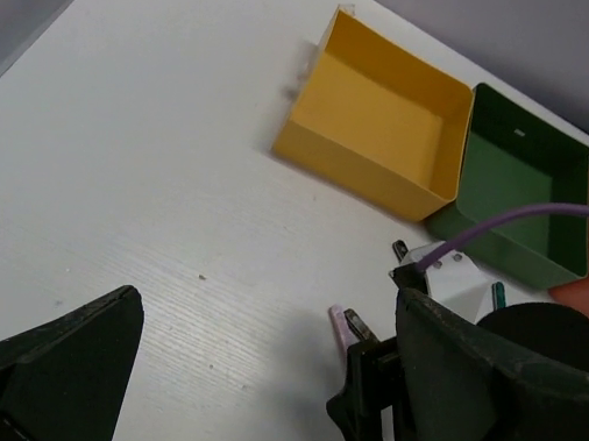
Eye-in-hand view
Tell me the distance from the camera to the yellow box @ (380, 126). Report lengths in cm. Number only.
57
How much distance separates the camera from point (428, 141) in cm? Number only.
59
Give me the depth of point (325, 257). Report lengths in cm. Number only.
47
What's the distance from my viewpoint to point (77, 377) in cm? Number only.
10
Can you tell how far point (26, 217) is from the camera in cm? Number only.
38
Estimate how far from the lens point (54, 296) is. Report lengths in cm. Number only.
36
